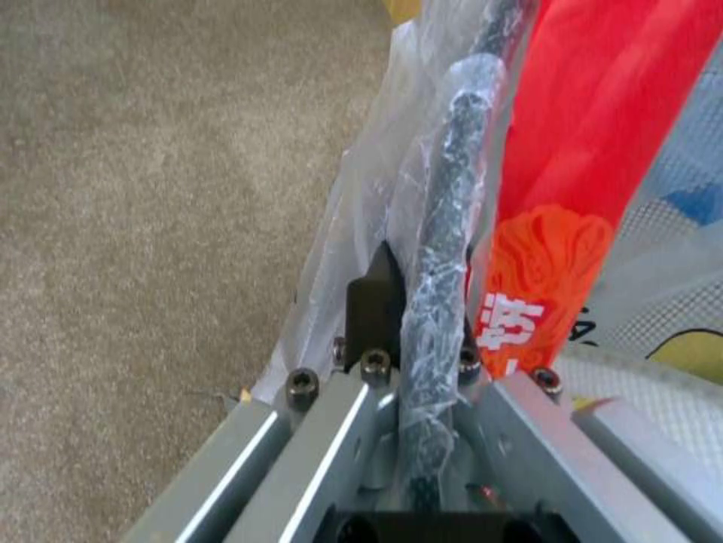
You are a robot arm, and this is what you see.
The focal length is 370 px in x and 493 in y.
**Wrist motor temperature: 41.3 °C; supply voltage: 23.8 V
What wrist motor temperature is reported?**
41.3 °C

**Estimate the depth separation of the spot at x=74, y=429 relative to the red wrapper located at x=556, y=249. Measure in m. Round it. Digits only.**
0.20

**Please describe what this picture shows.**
A metal gripper is positioned around a dark, rod-like object wrapped in clear plastic, beside red packaging and other plastic material on a brownish carpet-like surface.

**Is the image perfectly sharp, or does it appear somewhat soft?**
The image appears somewhat soft.

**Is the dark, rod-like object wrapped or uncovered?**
It is wrapped in clear plastic.

